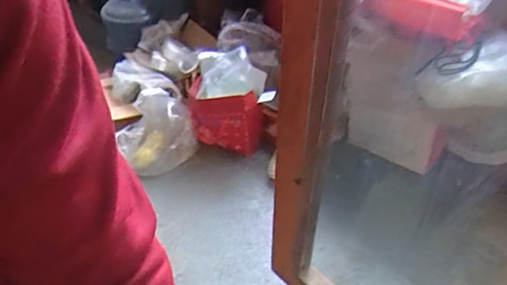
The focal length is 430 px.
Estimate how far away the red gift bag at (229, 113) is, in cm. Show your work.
Endpoints: (187, 105), (262, 127)
Actual size ~ 29.3 cm
Size in the image = sqrt((262 - 187)**2 + (127 - 105)**2) = 78 px
Distance = focal length * actual size / size in the image = 430 * 29.3 / 78 = 161.5 cm
